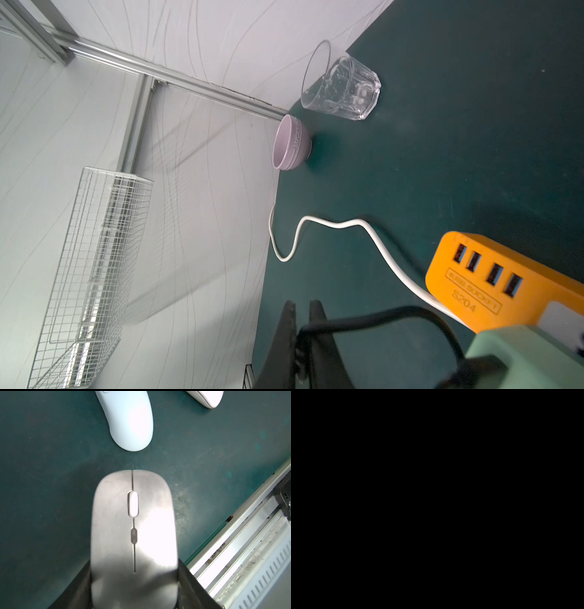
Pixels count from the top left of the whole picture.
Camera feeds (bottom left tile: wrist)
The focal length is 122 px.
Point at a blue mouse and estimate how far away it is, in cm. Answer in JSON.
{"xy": [129, 419], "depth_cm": 13.6}
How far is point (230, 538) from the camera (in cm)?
19.0
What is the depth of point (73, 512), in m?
0.147
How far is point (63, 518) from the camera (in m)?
0.144
